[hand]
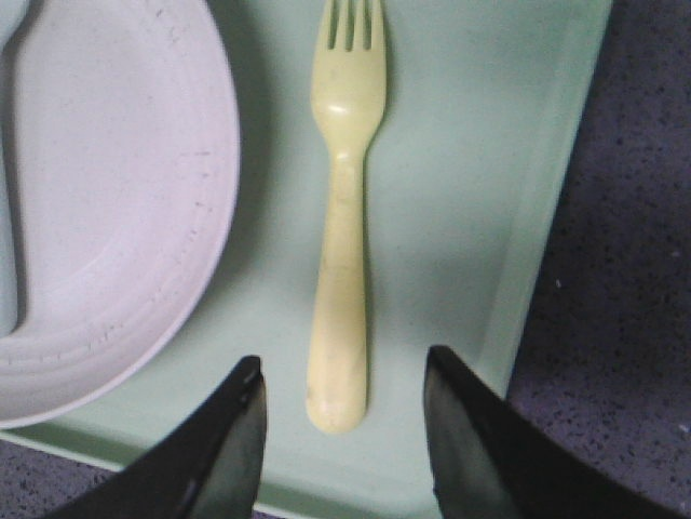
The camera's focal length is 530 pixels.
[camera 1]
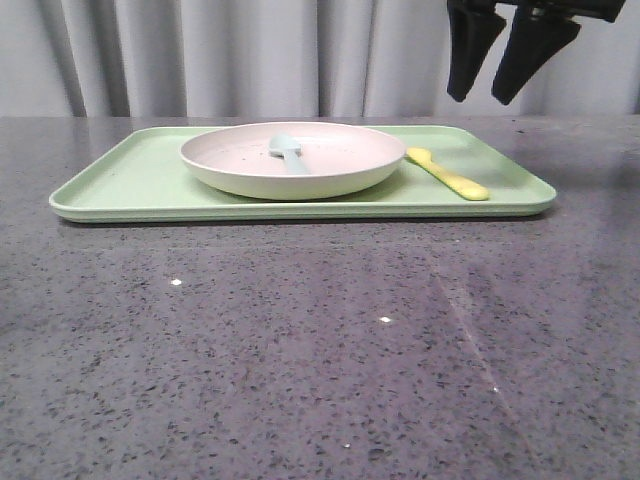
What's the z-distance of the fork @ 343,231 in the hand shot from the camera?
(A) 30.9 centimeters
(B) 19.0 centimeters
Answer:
B
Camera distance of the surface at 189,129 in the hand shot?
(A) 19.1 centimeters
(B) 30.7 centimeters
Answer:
A
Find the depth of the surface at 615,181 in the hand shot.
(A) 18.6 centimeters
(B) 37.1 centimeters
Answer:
A
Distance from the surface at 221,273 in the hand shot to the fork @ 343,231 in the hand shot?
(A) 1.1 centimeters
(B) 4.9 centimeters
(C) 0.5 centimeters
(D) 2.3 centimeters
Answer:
B
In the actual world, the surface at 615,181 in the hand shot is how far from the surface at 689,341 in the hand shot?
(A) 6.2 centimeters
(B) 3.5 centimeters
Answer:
A
